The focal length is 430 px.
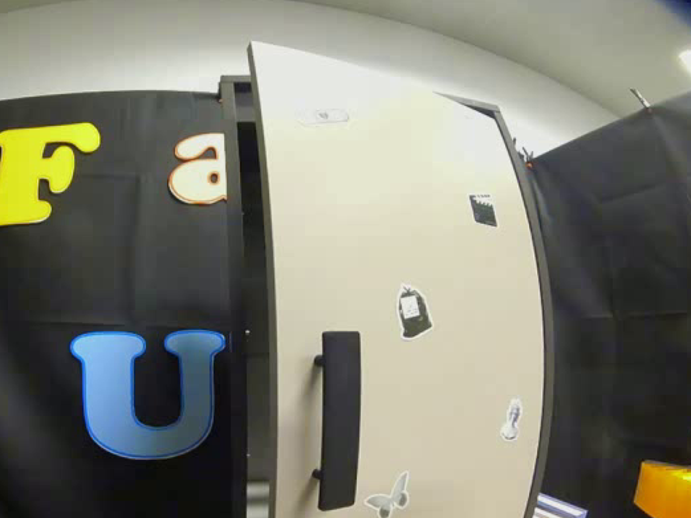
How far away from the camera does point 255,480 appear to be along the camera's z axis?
0.357 meters

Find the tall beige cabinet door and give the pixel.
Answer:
(398, 368)

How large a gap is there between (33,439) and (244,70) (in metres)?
1.209

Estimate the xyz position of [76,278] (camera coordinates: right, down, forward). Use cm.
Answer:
(-55.2, 2.8, 75.4)

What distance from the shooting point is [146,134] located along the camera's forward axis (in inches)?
36.75

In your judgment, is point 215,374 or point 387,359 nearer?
point 387,359

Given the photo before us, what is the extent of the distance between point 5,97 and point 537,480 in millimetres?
1445

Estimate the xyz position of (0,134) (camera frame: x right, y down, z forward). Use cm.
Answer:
(-80.1, -42.5, 77.6)

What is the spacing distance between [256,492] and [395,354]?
0.695 feet

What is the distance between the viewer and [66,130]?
85.0 centimetres

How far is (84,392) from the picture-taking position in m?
0.684

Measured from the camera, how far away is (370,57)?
1.296 metres

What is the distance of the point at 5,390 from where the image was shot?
614 mm

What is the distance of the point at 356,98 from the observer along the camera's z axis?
0.398m

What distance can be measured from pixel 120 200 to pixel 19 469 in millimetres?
722

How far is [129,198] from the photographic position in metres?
0.862

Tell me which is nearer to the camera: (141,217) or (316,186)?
(316,186)

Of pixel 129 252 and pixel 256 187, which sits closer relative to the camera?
pixel 256 187
